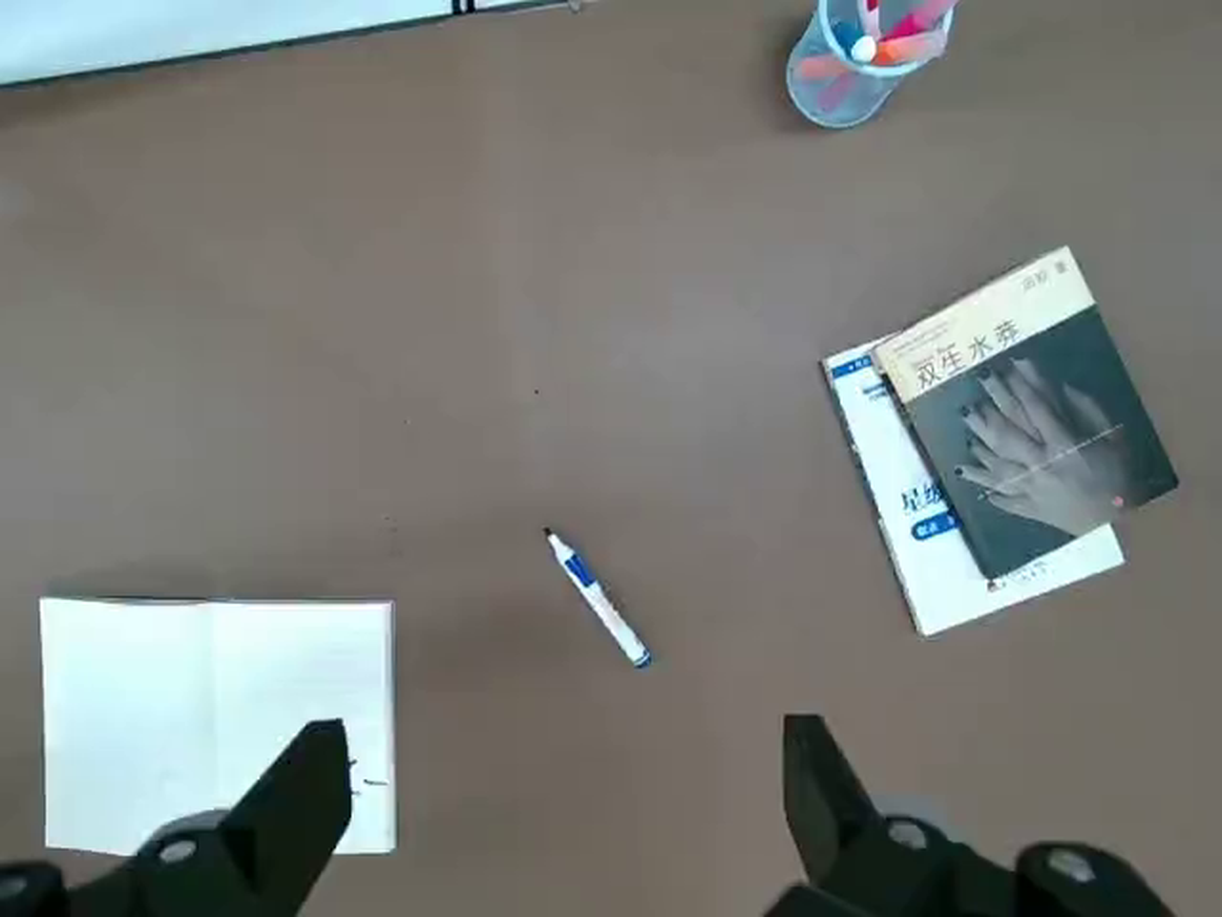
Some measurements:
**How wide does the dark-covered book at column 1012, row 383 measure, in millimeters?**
165 millimeters

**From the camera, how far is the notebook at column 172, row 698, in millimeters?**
602 millimeters

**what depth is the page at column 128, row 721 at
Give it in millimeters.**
604 millimeters

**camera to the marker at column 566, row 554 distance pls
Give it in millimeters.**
592 millimeters

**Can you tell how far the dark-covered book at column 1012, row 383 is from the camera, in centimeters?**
57.2 centimeters

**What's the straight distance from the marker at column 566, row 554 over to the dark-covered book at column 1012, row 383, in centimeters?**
37.5 centimeters

